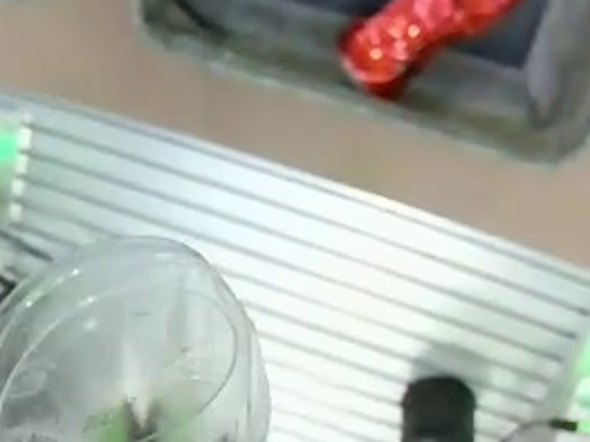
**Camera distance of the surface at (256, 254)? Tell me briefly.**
The surface at (256, 254) has a depth from the camera of 80.1 centimetres.

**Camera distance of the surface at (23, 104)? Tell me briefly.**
The surface at (23, 104) has a depth from the camera of 74.8 centimetres.

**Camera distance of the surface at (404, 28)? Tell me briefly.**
The surface at (404, 28) has a depth from the camera of 48.0 centimetres.

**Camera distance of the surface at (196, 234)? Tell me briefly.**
The surface at (196, 234) has a depth from the camera of 79.9 centimetres.

